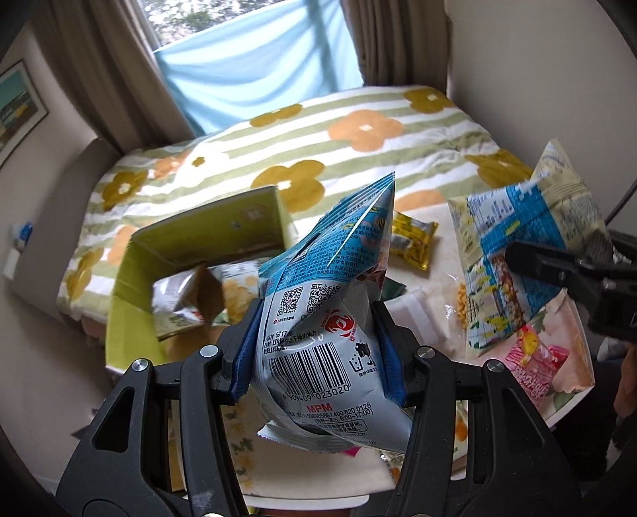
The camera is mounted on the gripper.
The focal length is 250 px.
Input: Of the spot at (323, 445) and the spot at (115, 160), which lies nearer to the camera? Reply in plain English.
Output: Depth-wise, of the spot at (323, 445) and the spot at (115, 160), the nearer is the spot at (323, 445).
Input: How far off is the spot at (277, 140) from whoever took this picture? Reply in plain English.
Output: The camera depth at the spot at (277, 140) is 98.1 centimeters.
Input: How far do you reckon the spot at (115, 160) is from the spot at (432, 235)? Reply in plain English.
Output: The estimated distance from the spot at (432, 235) to the spot at (115, 160) is 166.3 centimeters.
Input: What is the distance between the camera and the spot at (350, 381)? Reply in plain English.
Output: The distance from the camera to the spot at (350, 381) is 6.9 centimeters.
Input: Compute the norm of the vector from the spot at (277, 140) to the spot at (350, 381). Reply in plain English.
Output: The vector from the spot at (277, 140) to the spot at (350, 381) has a length of 105.2 centimeters.
